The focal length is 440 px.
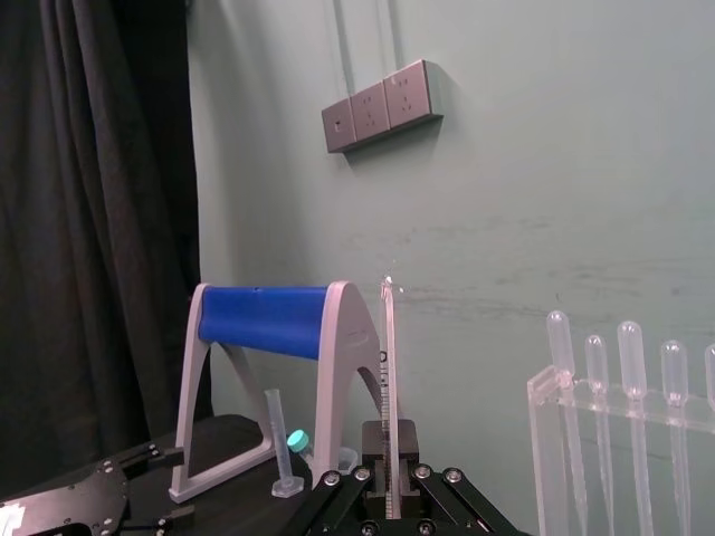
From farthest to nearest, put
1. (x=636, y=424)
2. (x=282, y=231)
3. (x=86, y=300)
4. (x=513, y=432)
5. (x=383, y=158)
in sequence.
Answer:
(x=282, y=231), (x=86, y=300), (x=383, y=158), (x=513, y=432), (x=636, y=424)

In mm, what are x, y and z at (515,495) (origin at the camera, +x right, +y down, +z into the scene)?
(261, 374, 742)

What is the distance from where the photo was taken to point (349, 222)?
937 millimetres

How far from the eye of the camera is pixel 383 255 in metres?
0.88

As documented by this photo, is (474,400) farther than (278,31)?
No

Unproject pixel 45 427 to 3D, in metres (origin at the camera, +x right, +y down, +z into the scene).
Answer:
(-0.755, 0.363, 1.040)

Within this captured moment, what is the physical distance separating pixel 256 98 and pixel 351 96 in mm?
398

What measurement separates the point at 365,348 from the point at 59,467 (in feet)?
3.44

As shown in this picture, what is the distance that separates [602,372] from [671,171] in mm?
341

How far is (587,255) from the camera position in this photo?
1.973ft

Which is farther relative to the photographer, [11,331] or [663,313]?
[11,331]

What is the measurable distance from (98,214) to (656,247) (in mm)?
1012

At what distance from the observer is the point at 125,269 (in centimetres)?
90.4

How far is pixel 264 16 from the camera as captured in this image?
40.53 inches

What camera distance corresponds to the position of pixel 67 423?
3.391 ft

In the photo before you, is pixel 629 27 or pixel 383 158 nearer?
pixel 629 27

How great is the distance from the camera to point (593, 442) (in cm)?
60.5

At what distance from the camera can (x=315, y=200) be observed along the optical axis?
100.6 centimetres

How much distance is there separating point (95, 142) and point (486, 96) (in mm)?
794

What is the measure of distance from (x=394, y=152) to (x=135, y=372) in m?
0.69

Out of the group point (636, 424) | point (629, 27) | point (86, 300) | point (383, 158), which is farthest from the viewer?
point (86, 300)

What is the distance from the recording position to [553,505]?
0.35m

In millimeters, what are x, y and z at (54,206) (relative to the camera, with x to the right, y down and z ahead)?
(-717, -161, 1016)
